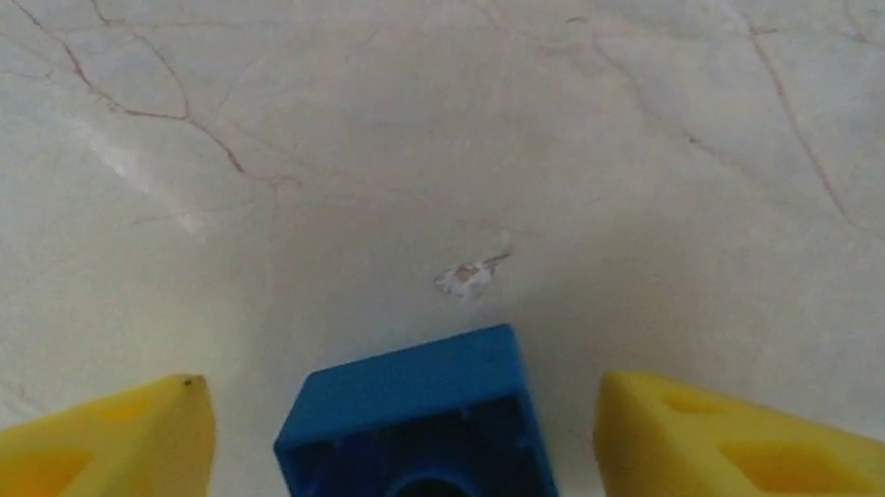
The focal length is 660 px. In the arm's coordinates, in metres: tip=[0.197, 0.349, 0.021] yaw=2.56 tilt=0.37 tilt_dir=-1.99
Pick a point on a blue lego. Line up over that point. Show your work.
Blue lego: pixel (425, 459)
Going straight down, the gripper lands at: (402, 407)
Error right in the image ≈ 0.004 m
Error up in the image ≈ -0.002 m
Image right, in the arm's axes = (cos(yaw), sin(yaw)) = (cos(2.56), sin(2.56)) = (-0.836, 0.549)
Image up, in the arm's axes = (-sin(yaw), cos(yaw)) = (-0.549, -0.836)
Move = error right × image right + error up × image up = 0.004 × (-0.836, 0.549) + (-0.002) × (-0.549, -0.836) = (-0.002, 0.004) m
New position = tip + move = (0.197, 0.349) + (-0.002, 0.004) = (0.195, 0.353) m
Distance to move = √((-0.002)² + 0.004²) = 0.004 m
Lined up before the move (within 0.02 m)? 0.004 < 0.02, so yes
